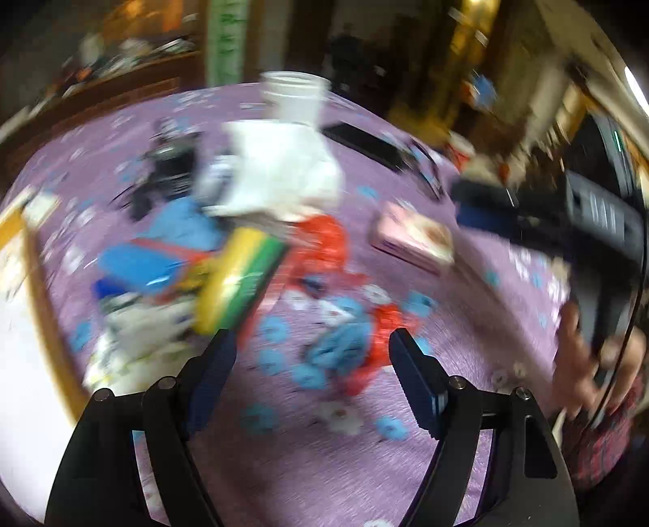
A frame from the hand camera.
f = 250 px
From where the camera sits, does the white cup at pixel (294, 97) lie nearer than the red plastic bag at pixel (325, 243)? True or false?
False

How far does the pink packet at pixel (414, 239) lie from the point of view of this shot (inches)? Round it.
8 in

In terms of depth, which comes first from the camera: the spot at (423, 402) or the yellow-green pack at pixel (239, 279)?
The spot at (423, 402)

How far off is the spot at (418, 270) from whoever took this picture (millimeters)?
220 mm

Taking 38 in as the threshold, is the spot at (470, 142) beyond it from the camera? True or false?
True

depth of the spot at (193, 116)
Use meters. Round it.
0.38 m

